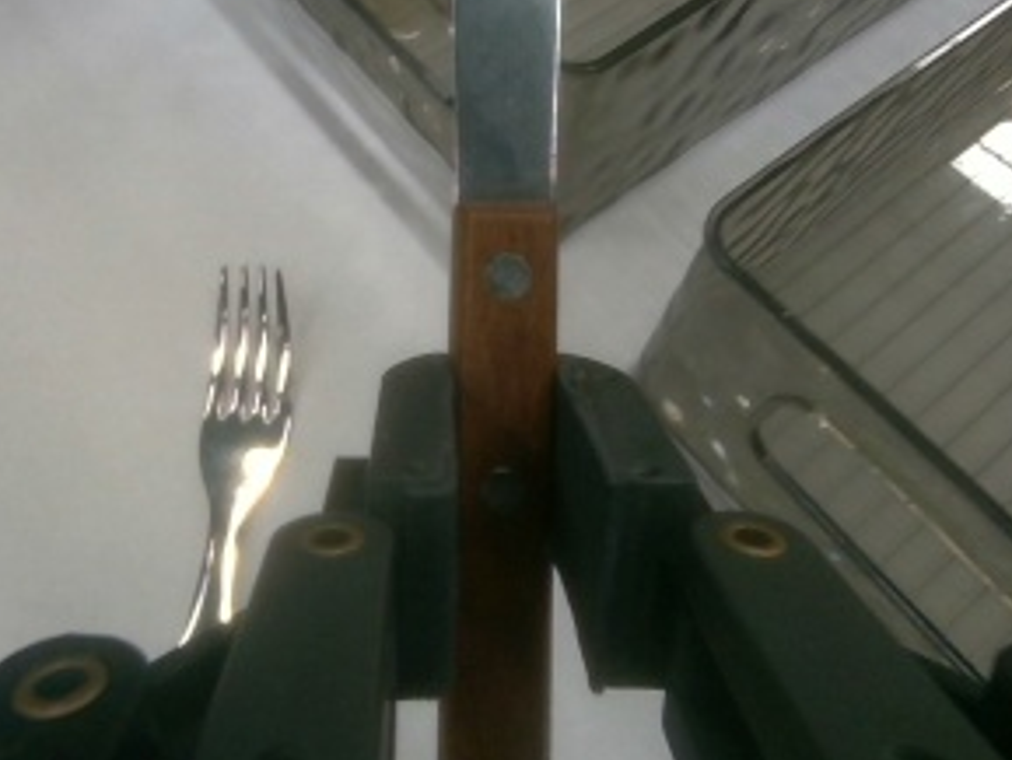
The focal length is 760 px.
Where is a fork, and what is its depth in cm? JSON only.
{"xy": [243, 408], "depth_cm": 21.5}
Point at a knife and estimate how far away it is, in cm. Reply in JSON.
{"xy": [506, 295], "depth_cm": 8.3}
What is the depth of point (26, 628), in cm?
19.4
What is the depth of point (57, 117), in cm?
25.5
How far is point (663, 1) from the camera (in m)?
0.27
